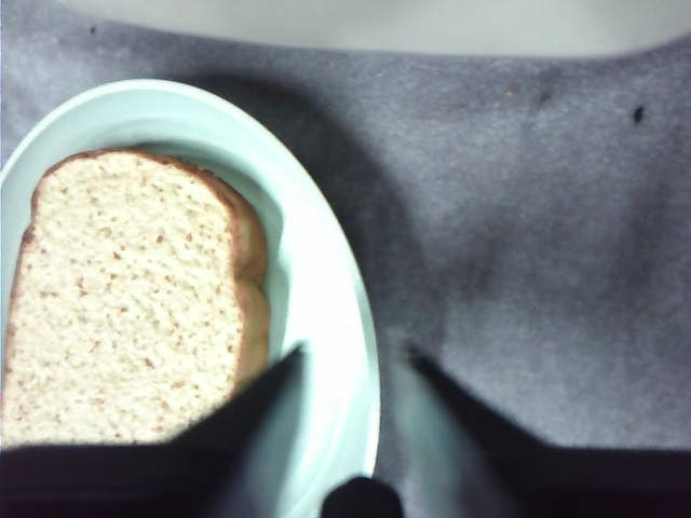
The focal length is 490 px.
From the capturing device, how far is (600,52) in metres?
0.119

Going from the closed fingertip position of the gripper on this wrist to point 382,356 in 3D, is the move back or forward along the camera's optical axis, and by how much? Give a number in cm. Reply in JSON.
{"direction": "forward", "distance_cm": 3.0}

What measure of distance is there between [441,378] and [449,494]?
25mm

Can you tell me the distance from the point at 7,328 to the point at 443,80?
0.653ft

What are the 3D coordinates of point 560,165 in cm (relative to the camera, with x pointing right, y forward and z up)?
(5.9, 13.9, 2.6)

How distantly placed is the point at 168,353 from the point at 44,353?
62 millimetres

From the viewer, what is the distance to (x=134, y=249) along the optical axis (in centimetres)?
18.1

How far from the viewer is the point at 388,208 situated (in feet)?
0.527

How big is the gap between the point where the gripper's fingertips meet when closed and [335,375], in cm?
3.5

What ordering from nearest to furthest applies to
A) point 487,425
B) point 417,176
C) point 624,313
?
1. point 487,425
2. point 624,313
3. point 417,176

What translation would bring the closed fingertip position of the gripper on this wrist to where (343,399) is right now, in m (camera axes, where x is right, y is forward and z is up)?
(-0.003, 0.030, -0.022)

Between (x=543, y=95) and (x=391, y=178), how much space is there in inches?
2.00

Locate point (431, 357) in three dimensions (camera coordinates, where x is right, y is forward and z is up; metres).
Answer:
(0.025, 0.157, -0.032)

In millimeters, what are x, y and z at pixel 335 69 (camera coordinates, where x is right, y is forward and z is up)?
(-6, 166, 64)

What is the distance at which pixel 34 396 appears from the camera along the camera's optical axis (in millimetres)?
198

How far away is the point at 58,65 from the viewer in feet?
0.736

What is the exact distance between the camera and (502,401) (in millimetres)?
148

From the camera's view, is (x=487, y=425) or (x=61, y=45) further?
(x=61, y=45)

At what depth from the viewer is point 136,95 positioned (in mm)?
176

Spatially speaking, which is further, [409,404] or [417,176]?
[417,176]

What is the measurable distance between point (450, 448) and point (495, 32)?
94 mm

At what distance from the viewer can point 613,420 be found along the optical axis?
0.444 ft

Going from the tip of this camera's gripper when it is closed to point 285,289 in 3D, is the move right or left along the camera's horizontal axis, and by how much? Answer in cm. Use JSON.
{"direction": "left", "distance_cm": 2.4}

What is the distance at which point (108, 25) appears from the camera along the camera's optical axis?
211 millimetres

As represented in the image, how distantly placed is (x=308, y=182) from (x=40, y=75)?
171 mm

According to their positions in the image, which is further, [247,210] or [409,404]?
[247,210]

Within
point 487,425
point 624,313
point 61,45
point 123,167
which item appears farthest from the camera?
point 61,45
